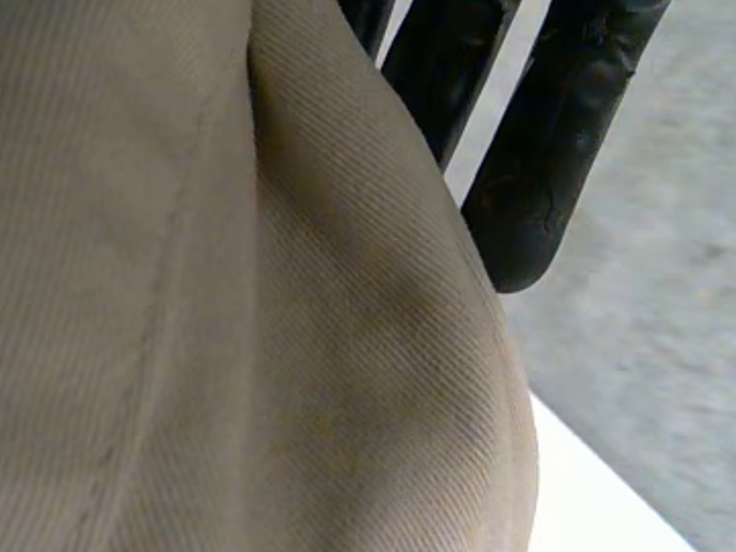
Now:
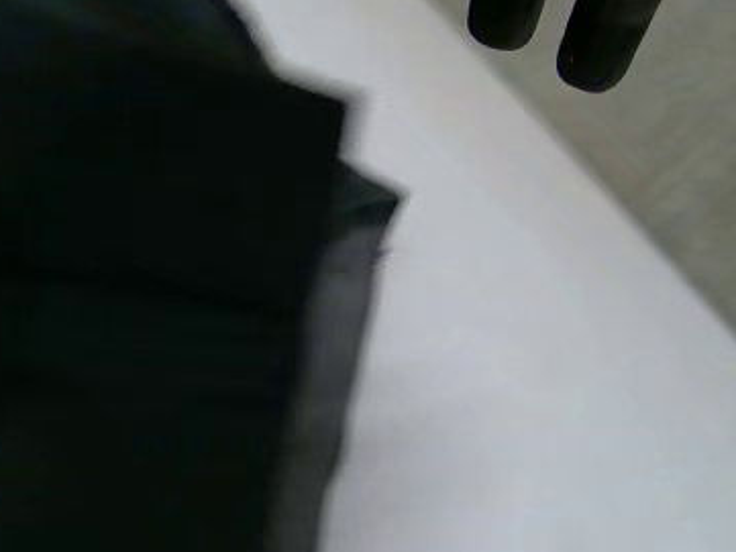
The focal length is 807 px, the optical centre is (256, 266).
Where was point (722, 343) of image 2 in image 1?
[570, 445]
